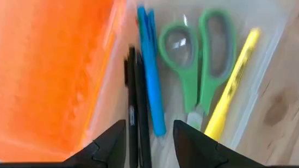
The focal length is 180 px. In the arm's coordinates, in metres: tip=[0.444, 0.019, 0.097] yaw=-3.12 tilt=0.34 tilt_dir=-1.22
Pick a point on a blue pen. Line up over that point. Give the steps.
Blue pen: at (150, 81)
Going straight down, the gripper lands at: (154, 115)
Gap right in the image ≈ -0.004 m
Gap up in the image ≈ 0.035 m
Image right, in the arm's axes = (cos(yaw), sin(yaw)) = (cos(-3.12), sin(-3.12)) = (-1.000, -0.022)
Image up, in the arm's axes = (-sin(yaw), cos(yaw)) = (0.022, -1.000)
Move = gap right × image right + gap up × image up = -0.004 × (-1.000, -0.022) + 0.035 × (0.022, -1.000) = (0.005, -0.035) m
Goal = tip + move = (0.444, 0.019) + (0.005, -0.035) = (0.449, -0.016) m
Distance to move = √(0.005² + (-0.035)²) = 0.035 m
Lined up before the move (within 0.02 m)? 0.035 ≥ 0.02, so no
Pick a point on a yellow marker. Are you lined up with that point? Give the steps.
Yellow marker: at (231, 81)
Going straight down, the gripper lands at: (154, 115)
Gap right in the image ≈ 0.076 m
Gap up in the image ≈ 0.035 m
Image right, in the arm's axes = (cos(yaw), sin(yaw)) = (cos(-3.12), sin(-3.12)) = (-1.000, -0.022)
Image up, in the arm's axes = (-sin(yaw), cos(yaw)) = (0.022, -1.000)
Move = gap right × image right + gap up × image up = 0.076 × (-1.000, -0.022) + 0.035 × (0.022, -1.000) = (-0.075, -0.037) m
Goal = tip + move = (0.444, 0.019) + (-0.075, -0.037) = (0.369, -0.018) m
Distance to move = √((-0.075)² + (-0.037)²) = 0.084 m
Lined up (within 0.02 m)? 0.084 ≥ 0.02, so no
